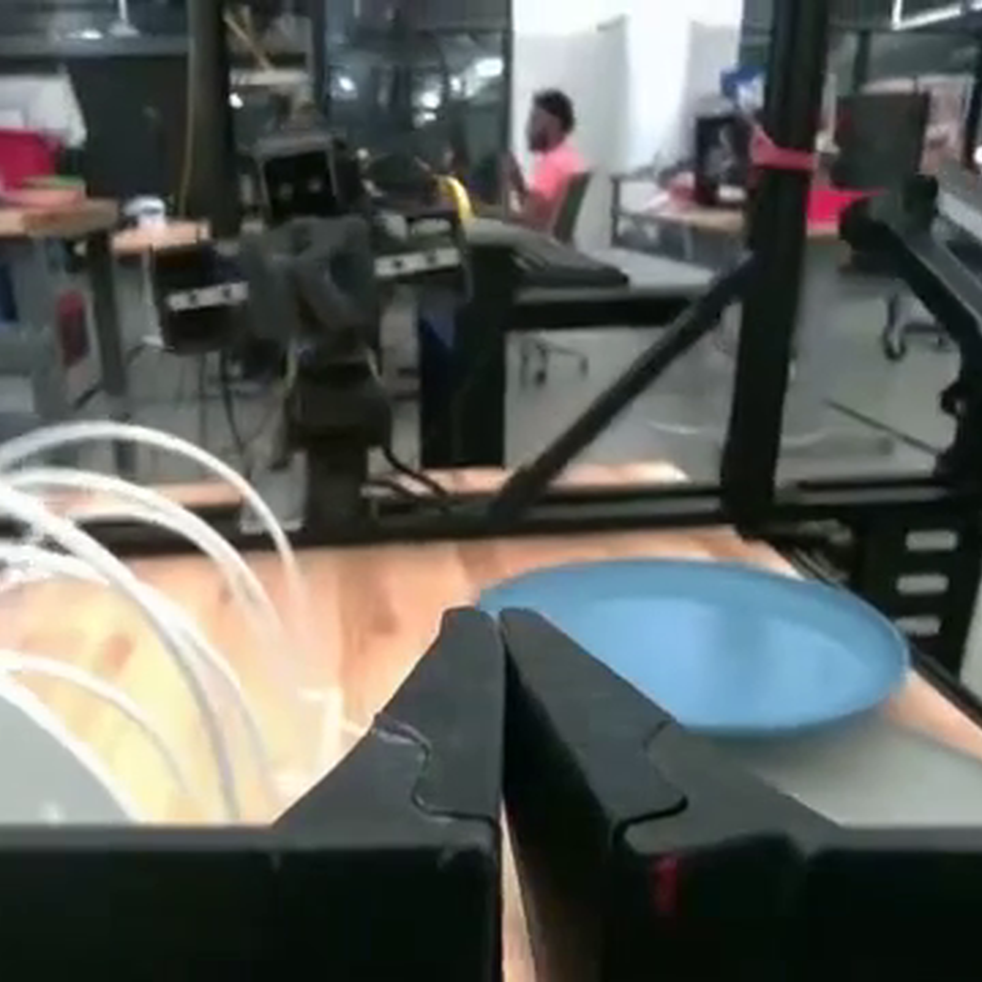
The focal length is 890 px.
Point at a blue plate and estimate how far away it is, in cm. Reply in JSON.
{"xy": [746, 645], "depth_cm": 61.1}
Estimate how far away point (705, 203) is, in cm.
431.5
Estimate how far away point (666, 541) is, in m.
0.783
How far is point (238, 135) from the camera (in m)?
1.264
